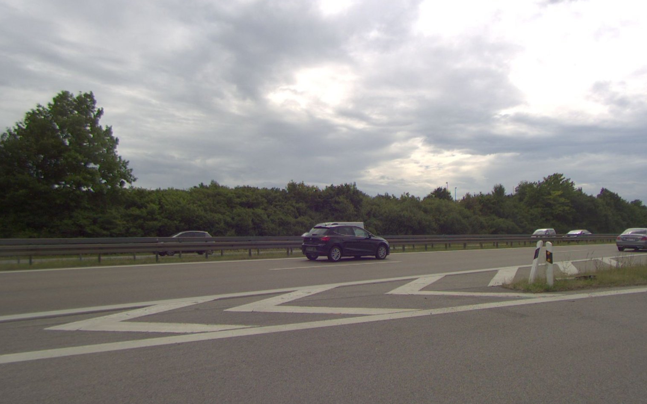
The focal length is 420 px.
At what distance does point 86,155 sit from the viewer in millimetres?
33725

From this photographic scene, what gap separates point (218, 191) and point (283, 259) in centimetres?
2888

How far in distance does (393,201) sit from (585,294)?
57.1 meters

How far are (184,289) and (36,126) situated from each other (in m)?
29.6

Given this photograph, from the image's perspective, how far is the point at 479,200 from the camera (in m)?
68.2

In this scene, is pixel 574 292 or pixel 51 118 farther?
pixel 51 118

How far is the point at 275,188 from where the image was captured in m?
46.5

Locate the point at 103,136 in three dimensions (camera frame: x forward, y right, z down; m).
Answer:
(36.49, -18.86, -5.42)

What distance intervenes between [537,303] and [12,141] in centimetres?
3328

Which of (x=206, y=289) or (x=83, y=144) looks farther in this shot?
(x=83, y=144)

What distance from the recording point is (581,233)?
39420 mm

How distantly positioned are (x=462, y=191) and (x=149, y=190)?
169ft

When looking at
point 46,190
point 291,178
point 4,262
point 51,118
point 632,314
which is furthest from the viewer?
point 291,178

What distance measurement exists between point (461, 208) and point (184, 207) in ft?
143

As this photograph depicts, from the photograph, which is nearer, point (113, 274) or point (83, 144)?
point (113, 274)

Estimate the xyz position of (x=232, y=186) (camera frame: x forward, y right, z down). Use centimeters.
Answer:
(4661, -1002, -161)

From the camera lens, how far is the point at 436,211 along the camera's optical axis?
5988 cm

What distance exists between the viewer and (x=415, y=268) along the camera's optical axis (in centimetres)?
1292

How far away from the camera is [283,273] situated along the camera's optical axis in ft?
38.3

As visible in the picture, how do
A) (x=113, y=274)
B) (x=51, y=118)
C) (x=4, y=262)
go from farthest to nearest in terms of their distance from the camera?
(x=51, y=118) → (x=4, y=262) → (x=113, y=274)

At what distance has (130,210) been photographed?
114ft

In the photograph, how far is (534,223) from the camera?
71.8 meters

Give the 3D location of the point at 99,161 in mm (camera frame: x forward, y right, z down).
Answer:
(33662, -17804, -3088)
